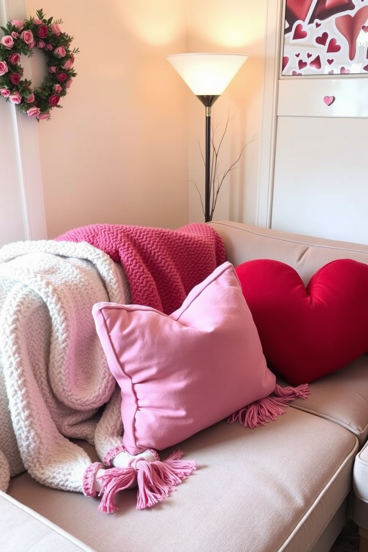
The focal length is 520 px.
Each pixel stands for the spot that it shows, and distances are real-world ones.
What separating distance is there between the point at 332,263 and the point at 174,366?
69 centimetres

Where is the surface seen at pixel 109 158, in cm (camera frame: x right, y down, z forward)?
(-33, -52, 229)

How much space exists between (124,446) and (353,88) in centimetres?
165

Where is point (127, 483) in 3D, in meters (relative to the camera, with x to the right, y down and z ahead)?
(-0.11, 0.42, 1.07)

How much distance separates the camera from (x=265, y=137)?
93.7 inches

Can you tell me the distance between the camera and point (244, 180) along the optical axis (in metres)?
2.54

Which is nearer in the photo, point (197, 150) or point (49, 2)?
point (49, 2)

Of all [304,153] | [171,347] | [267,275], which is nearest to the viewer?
[171,347]

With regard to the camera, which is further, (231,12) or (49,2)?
(231,12)

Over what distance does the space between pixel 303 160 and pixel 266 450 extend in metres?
1.47

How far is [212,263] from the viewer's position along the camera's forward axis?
1723mm

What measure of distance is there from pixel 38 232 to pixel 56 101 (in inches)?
19.8

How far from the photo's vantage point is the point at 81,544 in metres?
0.85

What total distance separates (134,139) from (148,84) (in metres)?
0.26

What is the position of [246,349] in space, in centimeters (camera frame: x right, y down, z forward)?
(15, 18, 130)

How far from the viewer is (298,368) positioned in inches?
58.3

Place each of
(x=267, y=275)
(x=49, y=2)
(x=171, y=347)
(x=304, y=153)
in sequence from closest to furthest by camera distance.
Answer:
(x=171, y=347)
(x=267, y=275)
(x=49, y=2)
(x=304, y=153)

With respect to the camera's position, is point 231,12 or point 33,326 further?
point 231,12

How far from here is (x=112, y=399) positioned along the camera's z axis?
4.27ft

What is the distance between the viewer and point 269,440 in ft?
4.05

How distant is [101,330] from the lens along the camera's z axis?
1166mm

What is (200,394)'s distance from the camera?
3.93 feet

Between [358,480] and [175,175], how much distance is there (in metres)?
1.81
